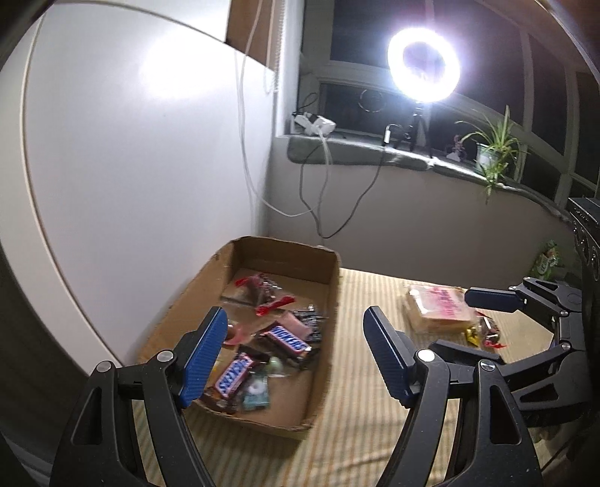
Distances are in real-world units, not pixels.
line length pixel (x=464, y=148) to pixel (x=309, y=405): 1.499 metres
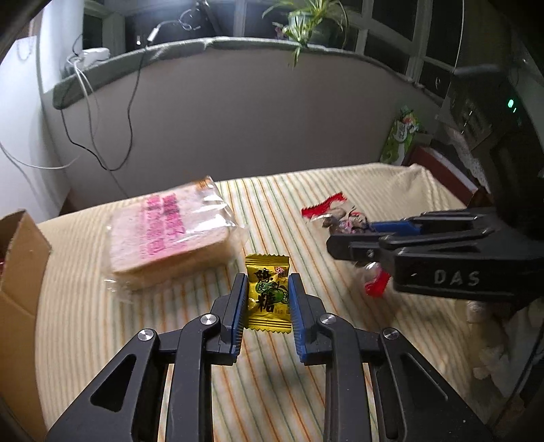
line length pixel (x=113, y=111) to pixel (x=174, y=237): 0.462 metres
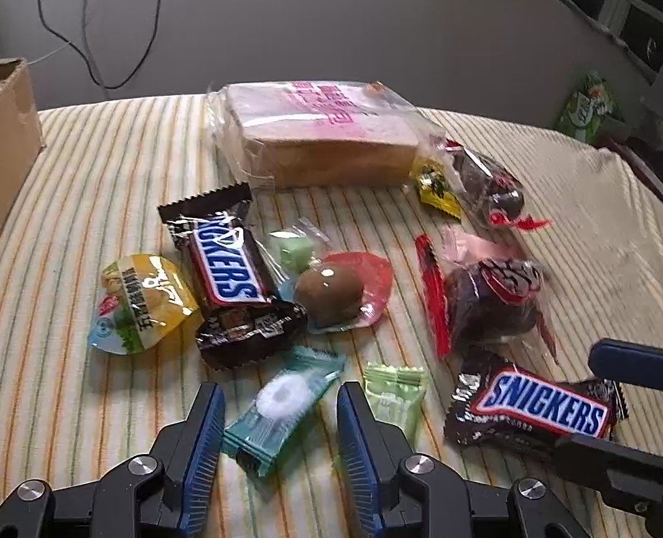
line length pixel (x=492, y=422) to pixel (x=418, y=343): 0.046 metres
